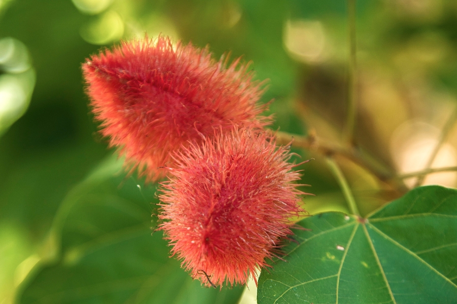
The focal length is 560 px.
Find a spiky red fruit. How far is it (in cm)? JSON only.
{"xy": [166, 98], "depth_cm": 13.2}
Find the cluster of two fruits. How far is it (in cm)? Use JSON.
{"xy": [198, 152], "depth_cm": 12.9}
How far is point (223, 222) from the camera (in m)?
0.120
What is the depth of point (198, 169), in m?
0.126
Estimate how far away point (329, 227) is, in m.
0.145
